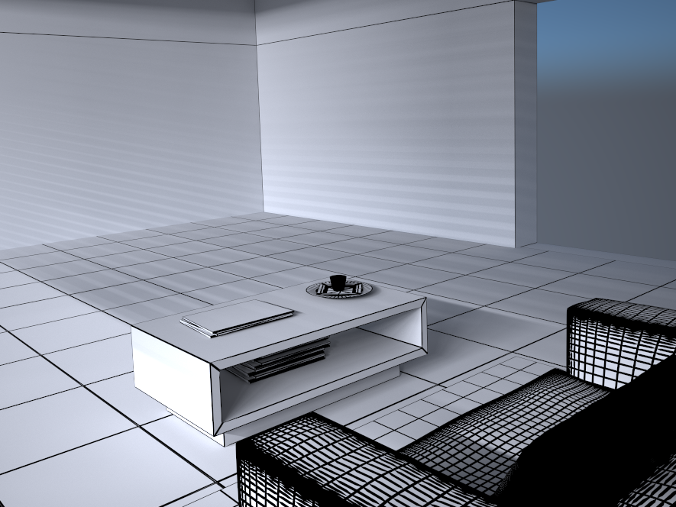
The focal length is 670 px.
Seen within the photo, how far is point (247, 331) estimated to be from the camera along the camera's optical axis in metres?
2.81

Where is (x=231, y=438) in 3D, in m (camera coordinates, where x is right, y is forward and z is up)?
(-0.42, 2.70, -0.72)

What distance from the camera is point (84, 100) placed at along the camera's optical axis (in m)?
7.22

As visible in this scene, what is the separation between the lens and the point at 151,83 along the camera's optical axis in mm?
7722

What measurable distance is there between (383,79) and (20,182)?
398cm

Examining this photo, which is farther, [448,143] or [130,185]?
[130,185]

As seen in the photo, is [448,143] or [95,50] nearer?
[448,143]

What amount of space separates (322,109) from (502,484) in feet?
22.4

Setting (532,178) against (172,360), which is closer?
(172,360)

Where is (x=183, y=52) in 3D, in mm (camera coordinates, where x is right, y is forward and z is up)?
(-1874, 7941, 2440)

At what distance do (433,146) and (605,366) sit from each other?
15.0 ft

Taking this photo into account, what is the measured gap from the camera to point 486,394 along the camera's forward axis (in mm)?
3099

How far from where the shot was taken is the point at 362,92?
7.34m

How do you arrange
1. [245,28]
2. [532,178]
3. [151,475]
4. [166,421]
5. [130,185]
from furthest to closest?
[245,28]
[130,185]
[532,178]
[166,421]
[151,475]

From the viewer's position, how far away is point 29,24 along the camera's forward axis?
22.0 ft

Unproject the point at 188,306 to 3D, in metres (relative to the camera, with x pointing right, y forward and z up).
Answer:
(-1.02, 4.63, -0.36)

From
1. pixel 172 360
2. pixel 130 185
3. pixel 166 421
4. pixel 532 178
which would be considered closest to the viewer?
pixel 172 360

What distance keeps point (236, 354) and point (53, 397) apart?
1178 mm

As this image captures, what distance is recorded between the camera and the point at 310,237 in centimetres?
706

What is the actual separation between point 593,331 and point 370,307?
1.02 m

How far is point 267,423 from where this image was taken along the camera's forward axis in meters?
2.81

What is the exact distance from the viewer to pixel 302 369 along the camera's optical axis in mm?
3043

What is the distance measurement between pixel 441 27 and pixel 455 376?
418 cm
